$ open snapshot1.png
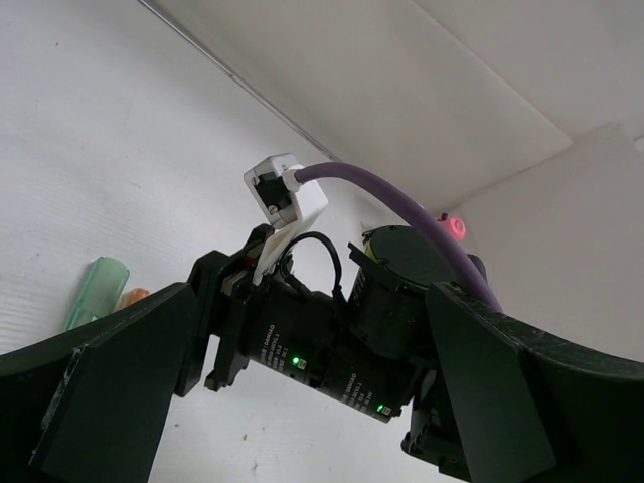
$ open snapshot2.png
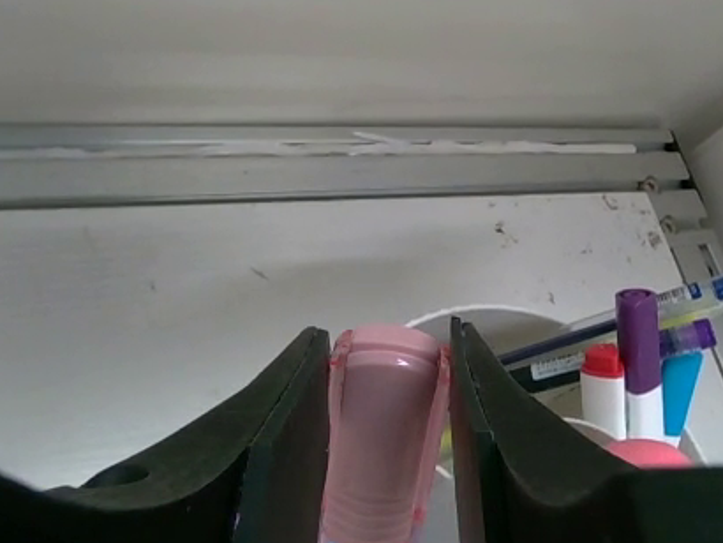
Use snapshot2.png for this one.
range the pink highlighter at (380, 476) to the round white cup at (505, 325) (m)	0.094
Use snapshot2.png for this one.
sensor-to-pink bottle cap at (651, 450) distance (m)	0.154
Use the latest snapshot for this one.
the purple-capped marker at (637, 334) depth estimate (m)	0.202
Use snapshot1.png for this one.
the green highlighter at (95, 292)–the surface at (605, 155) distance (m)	0.937
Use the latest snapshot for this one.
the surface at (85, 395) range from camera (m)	0.267
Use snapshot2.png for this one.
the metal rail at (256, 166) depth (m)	0.342
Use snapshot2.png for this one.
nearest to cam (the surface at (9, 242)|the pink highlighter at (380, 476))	pink highlighter at (380, 476)
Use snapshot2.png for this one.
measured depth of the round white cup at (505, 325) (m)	0.232
